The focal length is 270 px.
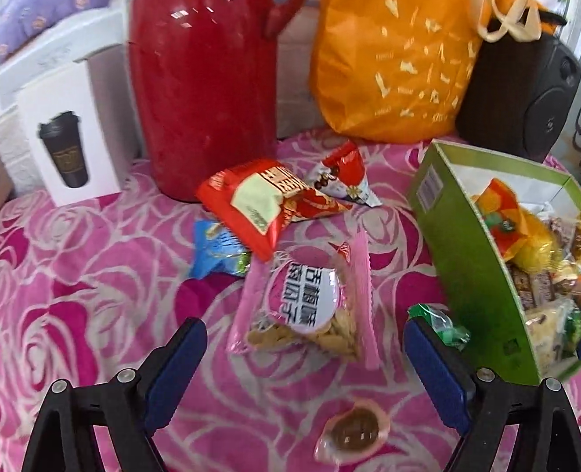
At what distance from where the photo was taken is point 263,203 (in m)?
0.166

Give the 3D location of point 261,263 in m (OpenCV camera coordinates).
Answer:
(-0.018, 0.017, 0.170)

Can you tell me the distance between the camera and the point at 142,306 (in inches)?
6.39

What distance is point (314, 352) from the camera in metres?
0.155

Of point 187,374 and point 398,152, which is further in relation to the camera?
point 398,152

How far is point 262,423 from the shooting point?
12.6 centimetres

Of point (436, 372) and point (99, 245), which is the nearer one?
point (436, 372)

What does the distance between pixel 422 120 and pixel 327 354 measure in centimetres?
27.9

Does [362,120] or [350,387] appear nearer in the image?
[350,387]

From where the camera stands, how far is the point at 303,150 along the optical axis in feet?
0.948

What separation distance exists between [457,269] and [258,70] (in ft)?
0.719

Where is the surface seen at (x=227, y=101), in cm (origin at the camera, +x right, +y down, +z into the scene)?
(-5.2, -10.8, 19.4)

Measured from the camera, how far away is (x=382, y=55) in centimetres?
19.6

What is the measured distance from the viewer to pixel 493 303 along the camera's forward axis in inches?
5.13

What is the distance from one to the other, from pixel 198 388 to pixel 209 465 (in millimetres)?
49

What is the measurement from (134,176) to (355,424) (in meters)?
0.305

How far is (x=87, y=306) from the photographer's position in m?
0.154

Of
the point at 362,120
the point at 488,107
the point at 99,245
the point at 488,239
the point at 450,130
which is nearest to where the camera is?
the point at 488,239

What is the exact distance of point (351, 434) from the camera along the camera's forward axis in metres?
0.122

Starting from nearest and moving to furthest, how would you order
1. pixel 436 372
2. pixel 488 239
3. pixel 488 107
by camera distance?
pixel 436 372
pixel 488 239
pixel 488 107

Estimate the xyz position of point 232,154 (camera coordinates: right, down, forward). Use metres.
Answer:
(-0.051, -0.072, 0.228)

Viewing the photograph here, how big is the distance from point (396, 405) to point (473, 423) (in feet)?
0.352

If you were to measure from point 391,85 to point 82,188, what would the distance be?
331mm
